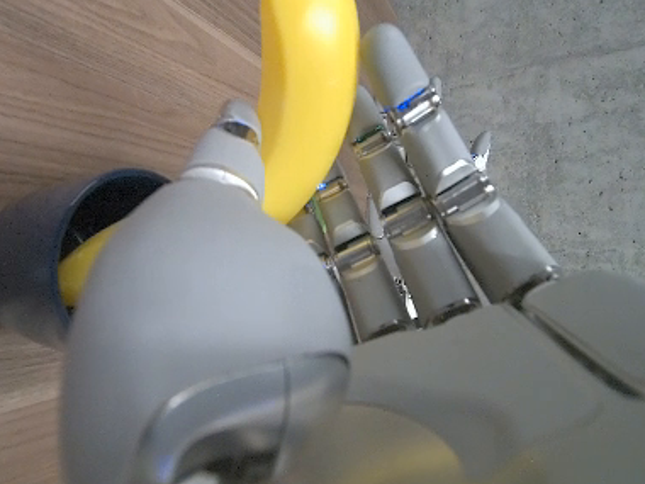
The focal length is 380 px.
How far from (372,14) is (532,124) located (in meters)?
0.386

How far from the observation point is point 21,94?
0.704 ft

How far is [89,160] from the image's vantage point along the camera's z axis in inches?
9.81

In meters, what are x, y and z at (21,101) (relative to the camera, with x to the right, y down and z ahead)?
(-0.180, -0.077, 0.214)

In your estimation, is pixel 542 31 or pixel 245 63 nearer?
pixel 245 63

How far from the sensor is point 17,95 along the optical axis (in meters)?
0.213

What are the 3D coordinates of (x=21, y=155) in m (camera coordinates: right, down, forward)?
(-0.180, -0.047, 0.214)

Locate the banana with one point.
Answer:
(299, 99)

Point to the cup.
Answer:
(39, 260)

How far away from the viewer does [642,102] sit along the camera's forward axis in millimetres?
714

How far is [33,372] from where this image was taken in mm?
218

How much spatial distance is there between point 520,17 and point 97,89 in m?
0.872

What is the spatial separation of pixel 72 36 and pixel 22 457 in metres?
0.244

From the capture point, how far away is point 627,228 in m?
0.713

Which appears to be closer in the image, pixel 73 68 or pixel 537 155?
pixel 73 68

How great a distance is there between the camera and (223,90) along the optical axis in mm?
369

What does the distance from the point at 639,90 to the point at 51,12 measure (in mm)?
903

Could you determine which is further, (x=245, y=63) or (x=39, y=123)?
(x=245, y=63)

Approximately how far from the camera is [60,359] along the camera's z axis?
231mm
